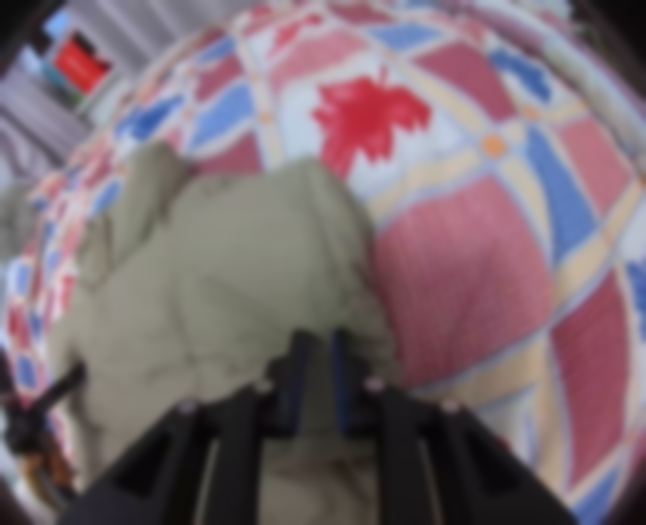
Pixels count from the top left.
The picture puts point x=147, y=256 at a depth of 16.7 cm.
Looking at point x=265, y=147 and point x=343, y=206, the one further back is point x=265, y=147.
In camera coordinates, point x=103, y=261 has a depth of 21.2 cm.
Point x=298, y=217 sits 12.7 cm from the camera.
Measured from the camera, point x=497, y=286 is 10.6 cm away.
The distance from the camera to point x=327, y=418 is 10.4 cm.
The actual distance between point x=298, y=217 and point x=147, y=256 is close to 13.2 cm.
